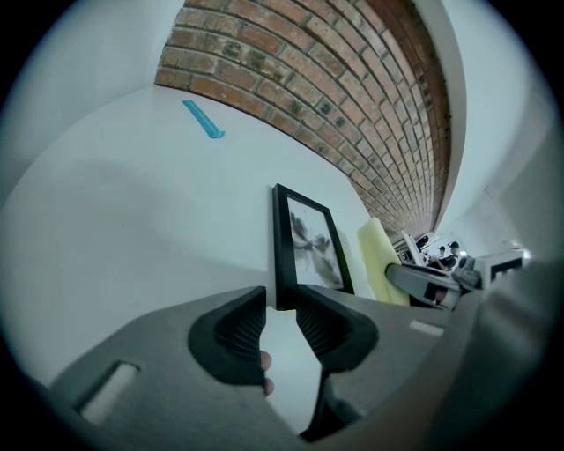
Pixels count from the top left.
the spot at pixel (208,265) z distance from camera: 9.2 centimetres
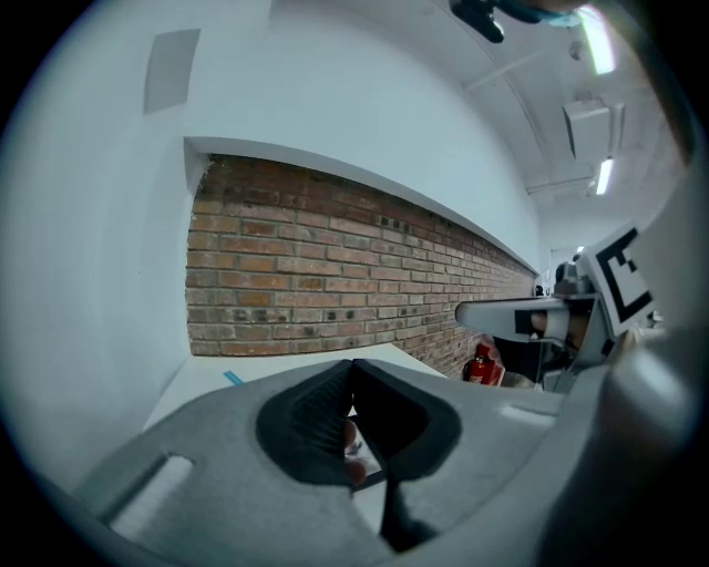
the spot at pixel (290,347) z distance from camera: 55.8 centimetres
